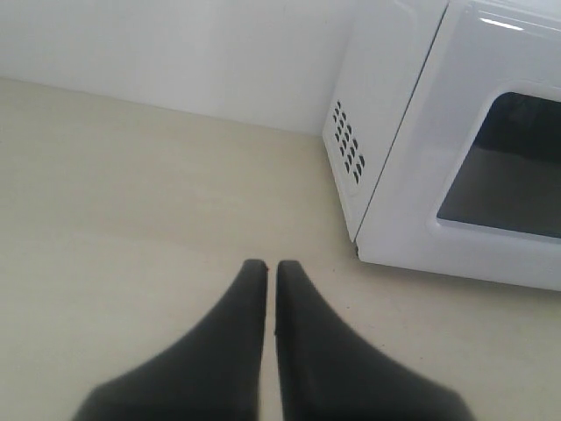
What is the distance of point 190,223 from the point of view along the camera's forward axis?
0.44 m

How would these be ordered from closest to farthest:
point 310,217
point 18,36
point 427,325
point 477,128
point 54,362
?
point 54,362
point 477,128
point 427,325
point 310,217
point 18,36

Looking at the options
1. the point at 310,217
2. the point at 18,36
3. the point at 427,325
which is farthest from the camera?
the point at 18,36

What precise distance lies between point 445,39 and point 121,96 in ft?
1.62

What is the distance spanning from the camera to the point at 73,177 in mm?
470

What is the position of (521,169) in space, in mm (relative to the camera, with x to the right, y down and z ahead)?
(206, -18, 370)

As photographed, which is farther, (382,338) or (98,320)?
(382,338)

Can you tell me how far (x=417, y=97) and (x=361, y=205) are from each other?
0.13 meters

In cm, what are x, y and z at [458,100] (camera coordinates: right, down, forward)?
(13.3, -6.8, 32.4)

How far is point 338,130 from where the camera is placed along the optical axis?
22.07 inches

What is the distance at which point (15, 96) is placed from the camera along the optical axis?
60.2 cm

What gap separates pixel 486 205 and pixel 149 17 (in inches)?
18.77

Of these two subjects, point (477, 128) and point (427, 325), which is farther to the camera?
point (427, 325)

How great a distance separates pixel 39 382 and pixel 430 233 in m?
0.33

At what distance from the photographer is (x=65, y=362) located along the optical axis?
293mm

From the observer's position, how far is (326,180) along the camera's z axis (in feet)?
1.90

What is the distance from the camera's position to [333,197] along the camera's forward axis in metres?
0.55

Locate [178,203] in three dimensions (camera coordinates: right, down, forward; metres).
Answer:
(-0.109, 0.014, 0.469)

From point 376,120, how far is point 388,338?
0.20 m

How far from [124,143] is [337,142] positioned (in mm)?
274

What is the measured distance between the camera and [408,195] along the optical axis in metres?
0.37

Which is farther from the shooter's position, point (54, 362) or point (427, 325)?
point (427, 325)

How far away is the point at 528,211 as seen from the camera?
0.40 meters
